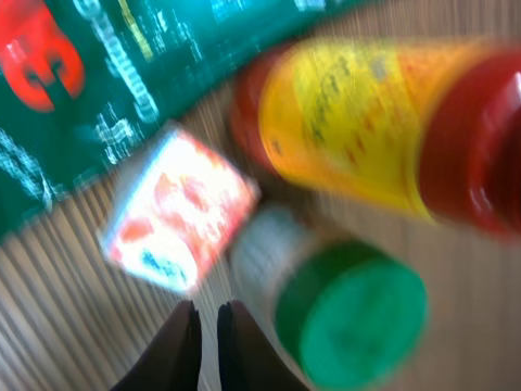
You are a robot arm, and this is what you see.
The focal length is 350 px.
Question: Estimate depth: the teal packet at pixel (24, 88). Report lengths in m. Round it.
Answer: 0.14m

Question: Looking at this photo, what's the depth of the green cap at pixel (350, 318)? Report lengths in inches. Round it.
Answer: 6in

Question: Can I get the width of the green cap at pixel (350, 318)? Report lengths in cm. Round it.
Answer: 6cm

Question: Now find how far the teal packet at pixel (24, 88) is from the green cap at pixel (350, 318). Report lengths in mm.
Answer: 166mm

